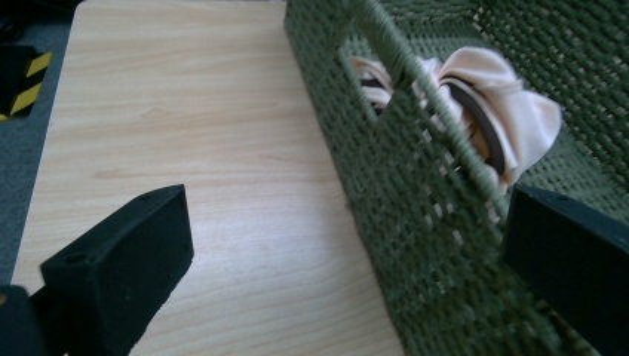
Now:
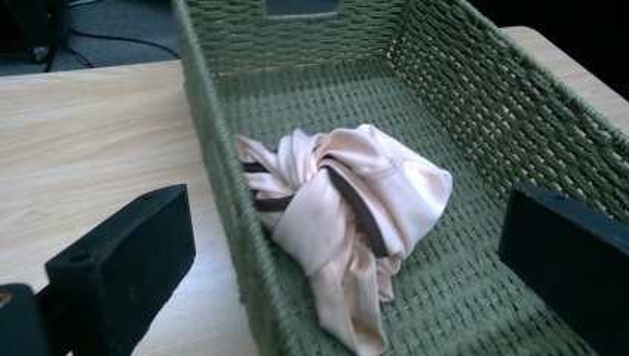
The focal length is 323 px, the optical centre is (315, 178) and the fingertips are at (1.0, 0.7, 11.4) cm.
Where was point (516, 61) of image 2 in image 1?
out of view
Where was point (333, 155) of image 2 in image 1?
[454, 73]
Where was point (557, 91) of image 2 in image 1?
out of view
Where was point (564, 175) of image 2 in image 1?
out of view
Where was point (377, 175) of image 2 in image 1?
[505, 89]
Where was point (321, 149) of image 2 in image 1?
[443, 67]
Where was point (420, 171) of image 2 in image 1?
[535, 101]
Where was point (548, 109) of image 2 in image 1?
out of view
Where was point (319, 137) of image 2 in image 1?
[437, 60]
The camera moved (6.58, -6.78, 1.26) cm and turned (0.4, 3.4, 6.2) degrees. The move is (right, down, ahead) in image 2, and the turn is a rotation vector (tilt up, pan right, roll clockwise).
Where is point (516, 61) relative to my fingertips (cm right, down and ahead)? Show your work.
Same point in image 1: out of view, so can't triangulate
Estimated depth ≈ 26.7 cm
Right of the camera ≈ 16.9 cm
Down from the camera ≈ -9.8 cm
Offset = (right, down, depth) - fingertips = (16.9, -9.8, 26.7) - (1.0, 0.7, 11.4) = (15.9, -10.5, 15.3) cm
Between the fingers? no
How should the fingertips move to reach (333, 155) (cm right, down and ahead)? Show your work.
Same point in image 1: (454, 73)
Lens distortion: small
Corrected for the turn = (454, 73) rotated by (-0.4, -3.4, -6.2) degrees = (420, 65)
Parallax in y = 65 - 155 = -90 px
Pixels from centre = 65 - 178 = -113 px
Depth = (focal length × move down - pixels from centre × move ahead) / parallax = (323 × (-6.78) - (-113) × 1.26) / (-90) = (-2189.94 - (-142.38)) / (-90) = -2047.56 / (-90) = 22.8 cm
Right of the camera = (x - centre x) × depth / focal length = (333 - 315) × 22.8 / 323 = 1.3 cm
Down from the camera = (y - centre y) × depth / focal length = (155 - 178) × 22.8 / 323 = -1.6 cm
Offset = (right, down, depth) - fingertips = (1.3, -1.6, 22.8) - (1.0, 0.7, 11.4) = (0.3, -2.3, 11.4) cm
Between the fingers? no
